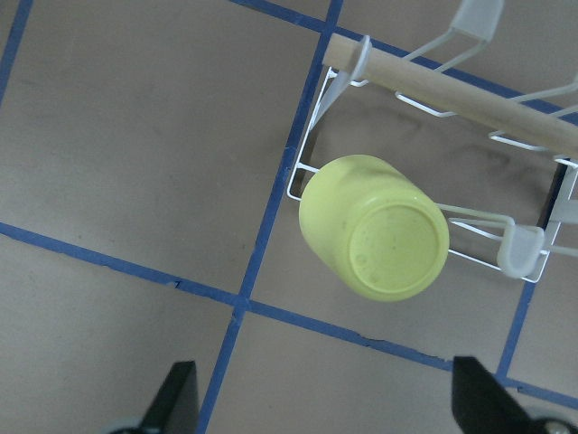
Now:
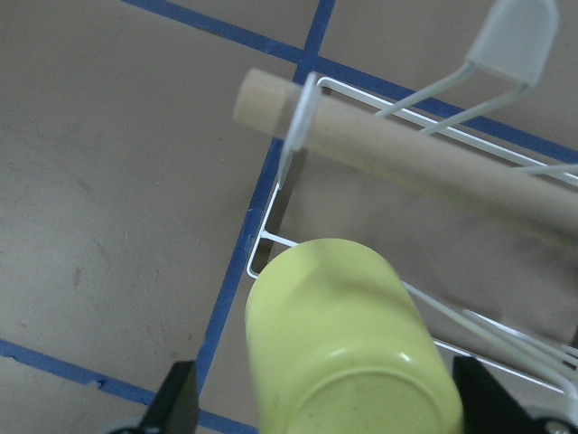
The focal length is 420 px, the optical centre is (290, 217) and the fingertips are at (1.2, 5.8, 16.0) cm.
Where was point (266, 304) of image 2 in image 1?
[322, 189]
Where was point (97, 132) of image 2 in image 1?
[166, 89]
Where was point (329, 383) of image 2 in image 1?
[374, 213]
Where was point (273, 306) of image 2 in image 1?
[329, 191]
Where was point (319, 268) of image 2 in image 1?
[356, 167]
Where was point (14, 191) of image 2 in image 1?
[104, 137]
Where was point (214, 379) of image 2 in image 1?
[263, 277]
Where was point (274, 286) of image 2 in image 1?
[325, 180]
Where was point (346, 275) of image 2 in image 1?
[374, 168]
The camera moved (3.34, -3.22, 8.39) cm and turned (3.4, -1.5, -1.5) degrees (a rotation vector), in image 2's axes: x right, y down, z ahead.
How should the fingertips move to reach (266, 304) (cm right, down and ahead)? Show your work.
Match in image 1: (322, 189)
Lens distortion: small
With the camera's turn undone = (322, 189) rotated by (-3.4, 1.5, 1.5) degrees = (333, 215)
Parallax in y = 215 − 304 = -89 px
Pixels from centre = 215 − 217 = -2 px
Depth = (focal length × move down − pixels from centre × move ahead) / parallax = (420 × (-3.22) − (-2) × 8.39) / (-89) = (-1352.4 − (-16.78)) / (-89) = -1335.62 / (-89) = 15.0 cm
Right of the camera = (x − centre x) × depth / focal length = (266 − 290) × 15.0 / 420 = -0.9 cm
Down from the camera = (y − centre y) × depth / focal length = (304 − 217) × 15.0 / 420 = 3.1 cm
Offset = (right, down, depth) − fingertips = (-0.9, 3.1, 15.0) − (1.2, 5.8, 16.0) = (-2.1, -2.7, -1.0) cm
Would the fingertips close on that exact spot? no
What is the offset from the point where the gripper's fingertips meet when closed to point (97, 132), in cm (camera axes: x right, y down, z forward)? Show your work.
Match in image 1: (166, 89)
Lens distortion: small
With the camera's turn undone = (166, 89) rotated by (-3.4, 1.5, 1.5) degrees = (183, 114)
Parallax in x = 183 − 97 = 86 px
Pixels from centre = 183 − 290 = -107 px
Depth = (focal length × move right − pixels from centre × move ahead) / parallax = (420 × 3.34 − (-107) × 8.39) / 86 = (1402.8 − (-897.73)) / 86 = 2300.53 / 86 = 26.8 cm
Right of the camera = (x − centre x) × depth / focal length = (97 − 290) × 26.8 / 420 = -12.3 cm
Down from the camera = (y − centre y) × depth / focal length = (132 − 217) × 26.8 / 420 = -5.4 cm
Offset = (right, down, depth) − fingertips = (-12.3, -5.4, 26.8) − (1.2, 5.8, 16.0) = (-13.5, -11.2, 10.8) cm
Would the fingertips close on that exact spot? no
